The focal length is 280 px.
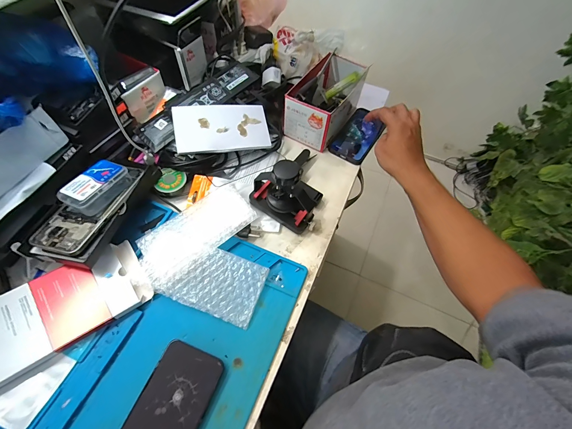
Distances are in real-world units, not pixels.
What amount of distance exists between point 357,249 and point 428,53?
3.578 ft

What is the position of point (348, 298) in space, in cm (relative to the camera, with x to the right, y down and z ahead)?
(26.7, 35.8, 118.0)

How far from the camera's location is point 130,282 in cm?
38.3

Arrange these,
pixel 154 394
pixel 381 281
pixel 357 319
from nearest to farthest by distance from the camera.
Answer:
pixel 154 394
pixel 357 319
pixel 381 281

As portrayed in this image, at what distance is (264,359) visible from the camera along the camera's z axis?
36.4cm

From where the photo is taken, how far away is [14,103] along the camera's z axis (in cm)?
33.4

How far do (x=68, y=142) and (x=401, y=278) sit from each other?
4.040 ft

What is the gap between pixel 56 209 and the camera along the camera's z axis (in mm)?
398

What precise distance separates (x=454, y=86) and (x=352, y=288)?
3.823 ft

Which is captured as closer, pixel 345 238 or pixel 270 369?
pixel 270 369

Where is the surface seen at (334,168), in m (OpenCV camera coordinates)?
(0.094, -0.091, 0.541)

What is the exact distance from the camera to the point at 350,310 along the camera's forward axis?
1.161m

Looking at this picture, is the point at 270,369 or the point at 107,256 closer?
the point at 270,369

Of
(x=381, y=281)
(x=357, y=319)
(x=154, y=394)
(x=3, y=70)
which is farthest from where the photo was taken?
(x=381, y=281)

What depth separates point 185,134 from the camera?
48.8 cm

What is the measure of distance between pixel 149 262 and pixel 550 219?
1.105 metres

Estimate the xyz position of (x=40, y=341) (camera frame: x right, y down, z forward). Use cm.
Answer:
(-29.9, 15.4, 33.7)

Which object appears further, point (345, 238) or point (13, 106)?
point (345, 238)

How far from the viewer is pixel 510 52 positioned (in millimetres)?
1142

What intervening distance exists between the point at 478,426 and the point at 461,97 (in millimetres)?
1633

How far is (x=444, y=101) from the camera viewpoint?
1.495 metres

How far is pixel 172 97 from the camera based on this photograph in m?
0.529

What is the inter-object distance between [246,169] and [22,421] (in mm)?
441
